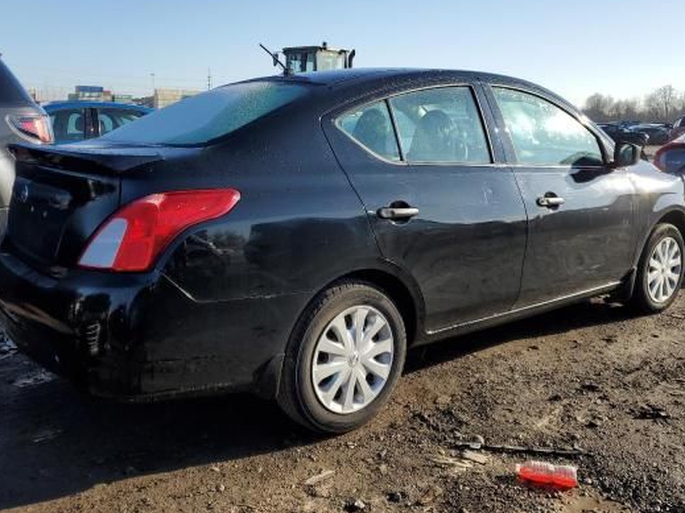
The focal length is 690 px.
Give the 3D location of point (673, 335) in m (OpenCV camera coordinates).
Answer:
(2.21, 0.53, 4.59)

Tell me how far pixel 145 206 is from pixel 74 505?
1154mm

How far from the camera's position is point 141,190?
102 inches

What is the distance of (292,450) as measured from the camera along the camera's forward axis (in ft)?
10.0

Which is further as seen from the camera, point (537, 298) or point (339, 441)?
point (537, 298)

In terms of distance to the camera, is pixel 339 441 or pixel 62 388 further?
pixel 62 388

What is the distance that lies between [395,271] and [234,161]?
35.5 inches

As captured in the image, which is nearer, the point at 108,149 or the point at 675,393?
the point at 108,149

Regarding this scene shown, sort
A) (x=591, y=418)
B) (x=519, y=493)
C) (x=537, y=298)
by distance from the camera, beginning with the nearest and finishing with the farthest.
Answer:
(x=519, y=493) → (x=591, y=418) → (x=537, y=298)

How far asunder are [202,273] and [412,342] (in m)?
1.26

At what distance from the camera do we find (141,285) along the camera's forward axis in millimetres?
2546

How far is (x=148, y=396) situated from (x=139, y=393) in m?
0.04

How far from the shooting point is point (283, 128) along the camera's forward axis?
3003 millimetres

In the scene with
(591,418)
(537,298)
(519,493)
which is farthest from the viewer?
(537,298)

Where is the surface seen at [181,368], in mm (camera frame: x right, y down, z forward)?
(-619, 431, 2683)

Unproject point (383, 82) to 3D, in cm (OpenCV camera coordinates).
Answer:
(20, -87, 341)

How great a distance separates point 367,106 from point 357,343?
113 cm

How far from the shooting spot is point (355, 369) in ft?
10.3

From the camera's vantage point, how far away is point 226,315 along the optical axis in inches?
107

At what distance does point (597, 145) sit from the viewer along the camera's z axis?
445 cm

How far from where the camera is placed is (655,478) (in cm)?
277

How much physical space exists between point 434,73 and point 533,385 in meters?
1.77

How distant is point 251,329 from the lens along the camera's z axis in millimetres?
2774
